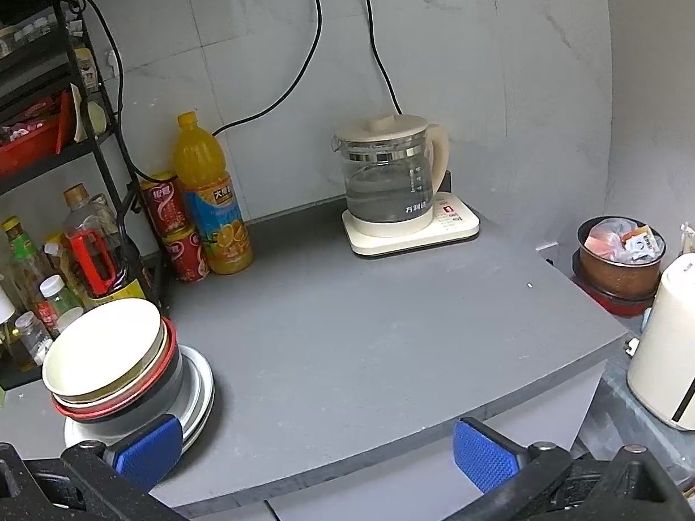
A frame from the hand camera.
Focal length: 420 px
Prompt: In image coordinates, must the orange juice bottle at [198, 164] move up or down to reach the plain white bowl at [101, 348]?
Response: down

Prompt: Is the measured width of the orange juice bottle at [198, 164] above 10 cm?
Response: no

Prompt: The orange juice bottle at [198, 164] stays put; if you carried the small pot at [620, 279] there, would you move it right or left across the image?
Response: left

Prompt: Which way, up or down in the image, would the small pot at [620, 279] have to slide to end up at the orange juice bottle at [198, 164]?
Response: up

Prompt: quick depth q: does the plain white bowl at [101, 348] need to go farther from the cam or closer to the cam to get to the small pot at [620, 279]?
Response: farther

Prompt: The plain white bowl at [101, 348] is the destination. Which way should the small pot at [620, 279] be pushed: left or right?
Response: left

